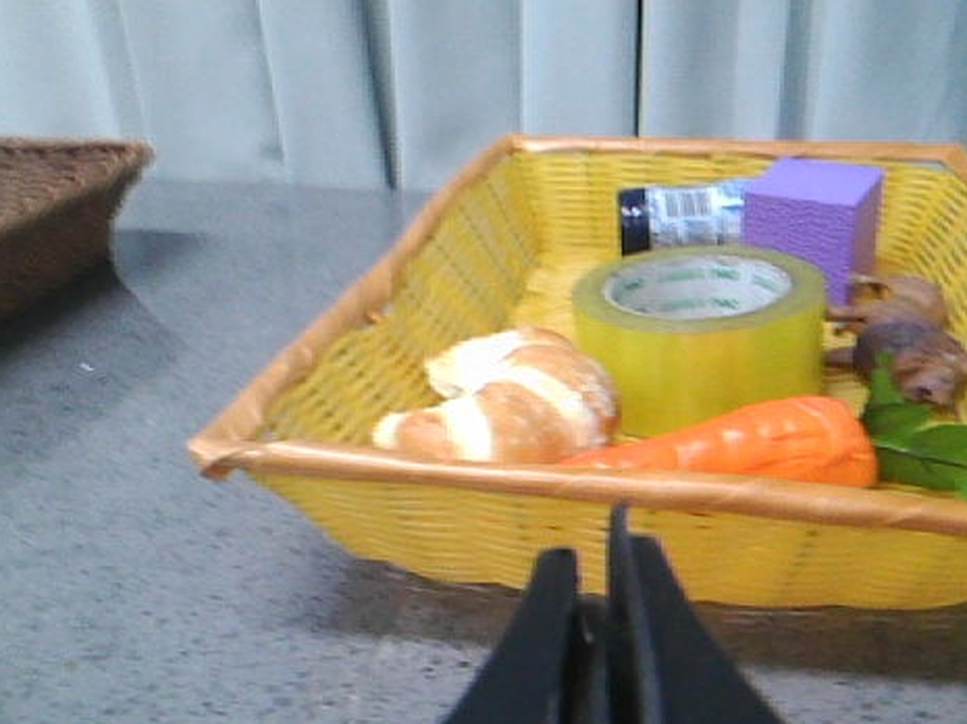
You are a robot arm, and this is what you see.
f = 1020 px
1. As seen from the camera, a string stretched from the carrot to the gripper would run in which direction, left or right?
left
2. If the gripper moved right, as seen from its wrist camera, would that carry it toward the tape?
yes
